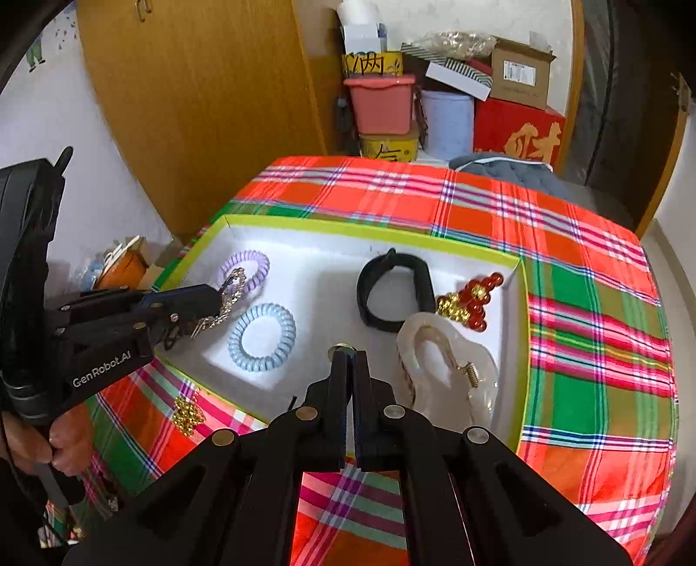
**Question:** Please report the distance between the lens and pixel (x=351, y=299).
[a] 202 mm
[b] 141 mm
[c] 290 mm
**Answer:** [a]

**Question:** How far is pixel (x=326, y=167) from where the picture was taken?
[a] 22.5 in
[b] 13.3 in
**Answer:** [b]

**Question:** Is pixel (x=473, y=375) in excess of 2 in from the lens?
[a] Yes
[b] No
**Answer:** [a]

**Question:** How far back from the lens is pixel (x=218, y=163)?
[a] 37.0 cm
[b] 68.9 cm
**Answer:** [b]

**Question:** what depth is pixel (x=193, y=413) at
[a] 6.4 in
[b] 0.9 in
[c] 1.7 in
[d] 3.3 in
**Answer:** [a]

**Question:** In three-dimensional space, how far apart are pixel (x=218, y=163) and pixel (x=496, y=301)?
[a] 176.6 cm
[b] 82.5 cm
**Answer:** [b]

